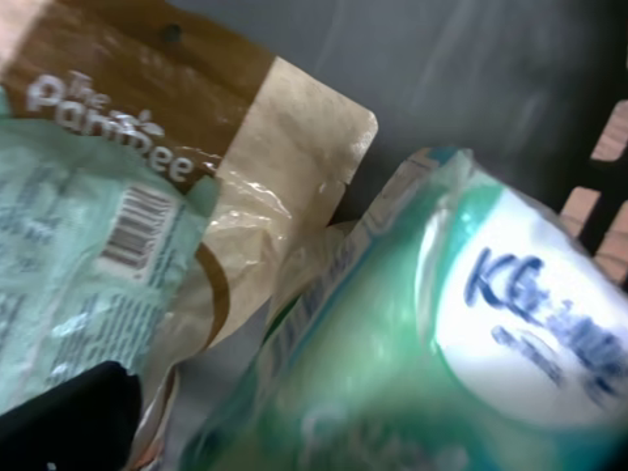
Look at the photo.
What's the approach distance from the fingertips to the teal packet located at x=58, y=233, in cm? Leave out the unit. 4.0
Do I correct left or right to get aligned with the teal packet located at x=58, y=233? left
